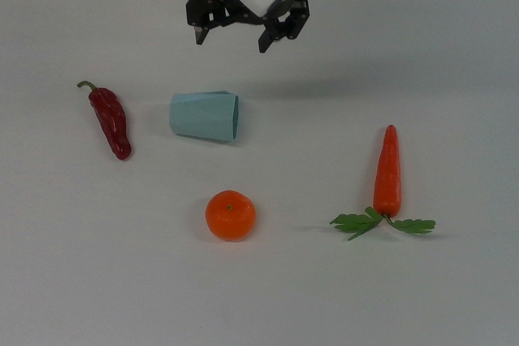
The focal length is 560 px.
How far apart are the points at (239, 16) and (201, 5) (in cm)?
4.8
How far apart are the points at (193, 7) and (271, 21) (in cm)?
10.0
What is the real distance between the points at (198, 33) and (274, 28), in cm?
10.1
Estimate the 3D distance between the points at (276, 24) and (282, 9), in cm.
7.2
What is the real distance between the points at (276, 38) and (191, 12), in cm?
12.2
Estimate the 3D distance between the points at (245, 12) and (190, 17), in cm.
7.0
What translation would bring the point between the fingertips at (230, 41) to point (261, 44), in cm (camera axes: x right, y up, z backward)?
4.3, -0.1, -0.9
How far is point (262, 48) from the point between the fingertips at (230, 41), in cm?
4.5
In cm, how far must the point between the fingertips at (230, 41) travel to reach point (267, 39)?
5.1
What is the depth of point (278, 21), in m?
0.75
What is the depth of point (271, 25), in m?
0.72
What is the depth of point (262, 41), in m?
0.78
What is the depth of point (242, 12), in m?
0.69
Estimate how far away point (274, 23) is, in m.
0.72
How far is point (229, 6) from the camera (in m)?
0.68
